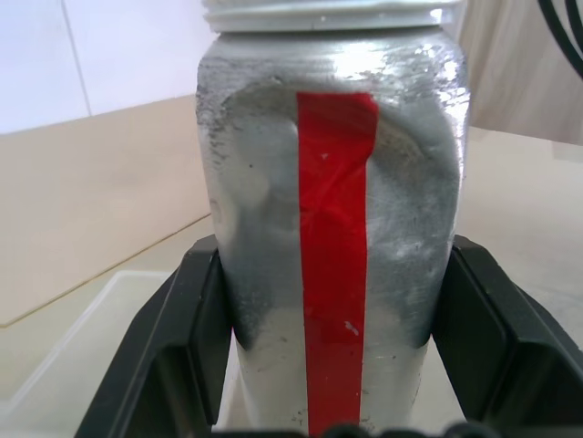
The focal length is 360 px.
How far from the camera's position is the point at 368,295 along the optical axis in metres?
0.07

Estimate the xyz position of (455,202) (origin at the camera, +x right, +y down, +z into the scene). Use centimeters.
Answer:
(2.9, -0.3, 6.3)

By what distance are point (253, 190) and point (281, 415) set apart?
0.06 m

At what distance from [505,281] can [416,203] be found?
0.03 metres

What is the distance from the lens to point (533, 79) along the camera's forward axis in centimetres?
84.6

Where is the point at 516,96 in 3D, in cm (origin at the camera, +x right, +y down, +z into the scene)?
(56.1, -30.8, 87.9)

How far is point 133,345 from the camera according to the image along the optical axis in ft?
0.20

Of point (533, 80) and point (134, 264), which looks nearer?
point (134, 264)

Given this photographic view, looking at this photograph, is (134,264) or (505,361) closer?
(505,361)

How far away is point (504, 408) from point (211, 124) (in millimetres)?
73

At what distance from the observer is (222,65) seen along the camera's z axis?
59mm

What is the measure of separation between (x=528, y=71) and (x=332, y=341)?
1.03 m

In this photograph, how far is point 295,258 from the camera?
63 mm

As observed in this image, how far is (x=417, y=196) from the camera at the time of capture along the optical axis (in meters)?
0.06

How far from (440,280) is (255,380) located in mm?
48

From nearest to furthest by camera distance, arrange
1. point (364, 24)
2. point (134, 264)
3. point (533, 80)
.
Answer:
point (364, 24), point (134, 264), point (533, 80)

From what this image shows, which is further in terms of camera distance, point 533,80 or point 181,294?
point 533,80

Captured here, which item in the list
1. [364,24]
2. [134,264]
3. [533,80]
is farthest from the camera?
[533,80]

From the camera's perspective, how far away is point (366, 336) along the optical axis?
0.07 meters

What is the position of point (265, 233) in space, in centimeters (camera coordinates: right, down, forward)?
(-0.5, 0.2, 6.3)

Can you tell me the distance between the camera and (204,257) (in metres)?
0.08

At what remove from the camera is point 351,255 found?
0.06m

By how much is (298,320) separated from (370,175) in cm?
3.1
